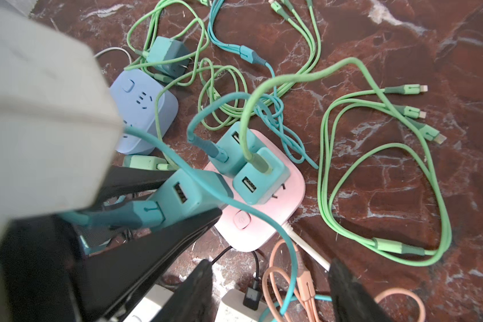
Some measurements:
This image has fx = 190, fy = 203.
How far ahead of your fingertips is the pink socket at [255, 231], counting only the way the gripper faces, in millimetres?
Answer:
Approx. 76 millimetres.
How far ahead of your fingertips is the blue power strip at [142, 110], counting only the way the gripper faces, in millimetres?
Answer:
Approx. 188 millimetres.
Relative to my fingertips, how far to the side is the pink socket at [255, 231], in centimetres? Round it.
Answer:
Looks like 1 centimetre left.
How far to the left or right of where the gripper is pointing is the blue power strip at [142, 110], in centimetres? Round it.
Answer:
I'd say 16 centimetres left.
